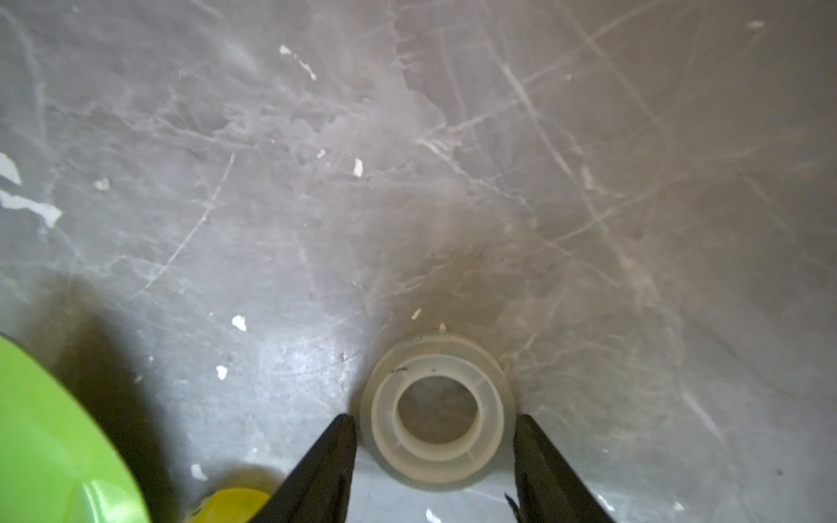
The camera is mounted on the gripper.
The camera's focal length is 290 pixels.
In the wrist camera image, what side-to-side and up-down translation aligns the tool tip with the bright green plastic trowel (m)? Tell me briefly.
Answer: Go 0.122 m left and 0.024 m down.
